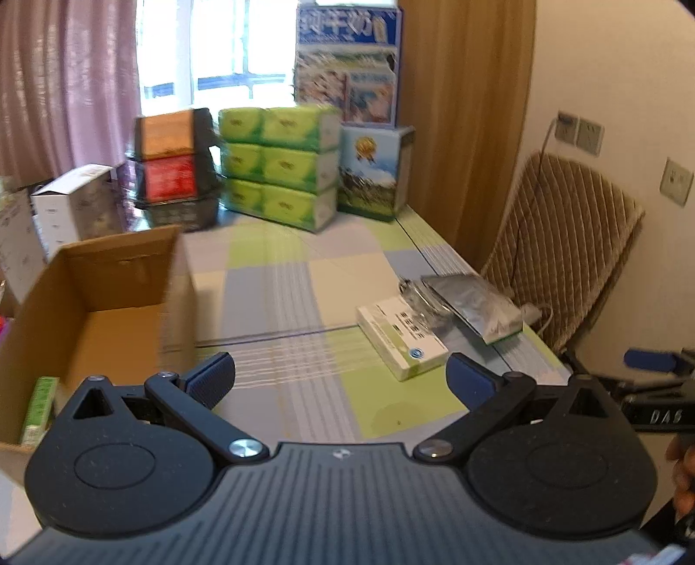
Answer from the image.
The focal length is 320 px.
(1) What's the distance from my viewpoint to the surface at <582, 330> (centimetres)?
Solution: 76.7 centimetres
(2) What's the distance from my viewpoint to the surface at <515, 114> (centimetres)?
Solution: 83.4 centimetres
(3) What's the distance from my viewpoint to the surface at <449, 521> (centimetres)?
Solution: 4.0 centimetres
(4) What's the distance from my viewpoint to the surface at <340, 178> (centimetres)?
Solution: 70.3 centimetres
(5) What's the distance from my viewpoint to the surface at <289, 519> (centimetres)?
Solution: 4.1 centimetres
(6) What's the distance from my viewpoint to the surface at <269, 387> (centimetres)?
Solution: 35.8 centimetres
